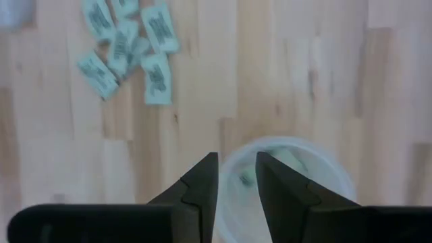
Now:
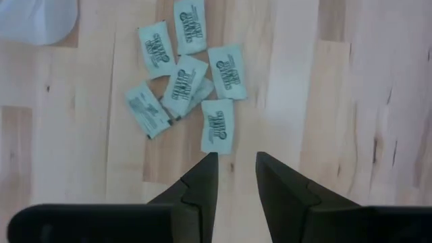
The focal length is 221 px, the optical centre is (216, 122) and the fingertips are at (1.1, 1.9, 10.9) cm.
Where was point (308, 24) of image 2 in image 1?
out of view
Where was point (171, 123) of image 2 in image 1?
[118, 83]
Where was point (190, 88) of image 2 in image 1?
[127, 46]
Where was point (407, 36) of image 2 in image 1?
out of view
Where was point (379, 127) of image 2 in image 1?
[312, 61]
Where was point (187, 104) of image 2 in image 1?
[126, 61]
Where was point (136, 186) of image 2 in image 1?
[98, 145]
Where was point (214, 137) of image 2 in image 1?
[155, 90]
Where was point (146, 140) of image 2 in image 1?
[101, 101]
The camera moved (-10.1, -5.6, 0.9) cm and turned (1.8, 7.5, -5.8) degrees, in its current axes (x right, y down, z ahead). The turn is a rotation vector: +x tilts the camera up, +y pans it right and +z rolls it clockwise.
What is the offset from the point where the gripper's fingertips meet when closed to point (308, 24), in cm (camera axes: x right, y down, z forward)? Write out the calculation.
Match in image 1: out of view, so can't triangulate
Estimated depth ≈ 23.9 cm
Right of the camera ≈ 10.2 cm
Down from the camera ≈ -10.7 cm
Offset = (right, down, depth) - fingertips = (10.2, -10.7, 23.9) - (1.1, 1.9, 10.9) = (9.1, -12.6, 13.0) cm
Between the fingers? no
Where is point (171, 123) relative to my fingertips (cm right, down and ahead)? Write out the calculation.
Match in image 1: (118, 83)
Lens distortion: small
With the camera's turn undone = (118, 83) rotated by (-1.8, -7.5, 5.8) degrees = (86, 76)
Disparity in x = 86 - 171 = -85 px
Pixels from centre = 86 - 216 = -130 px
Depth = (focal length × move right - pixels from centre × move ahead) / disparity = (221 × (-10.1) - (-130) × 0.9) / (-85) = (-2232.1 - (-117)) / (-85) = -2115.1 / (-85) = 24.9 cm
Right of the camera = (x - centre x) × depth / focal length = (171 - 216) × 24.9 / 221 = -5.1 cm
Down from the camera = (y - centre y) × depth / focal length = (123 - 122) × 24.9 / 221 = 0.1 cm
Offset = (right, down, depth) - fingertips = (-5.1, 0.1, 24.9) - (1.1, 1.9, 10.9) = (-6.2, -1.8, 14.0) cm
Between the fingers? no
